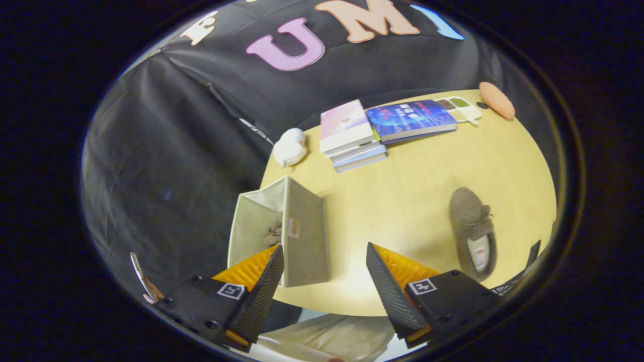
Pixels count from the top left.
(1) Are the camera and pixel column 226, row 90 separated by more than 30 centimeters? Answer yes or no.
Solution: Yes.
